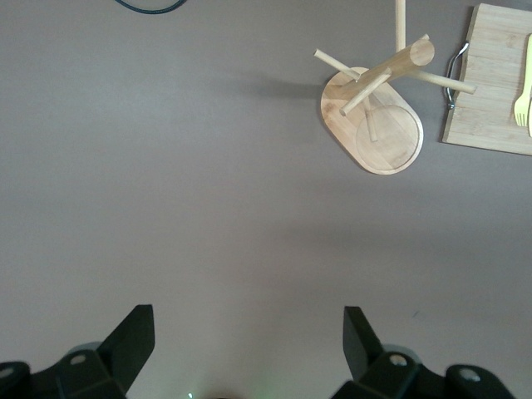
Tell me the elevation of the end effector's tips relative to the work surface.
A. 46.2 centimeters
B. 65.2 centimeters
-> A. 46.2 centimeters
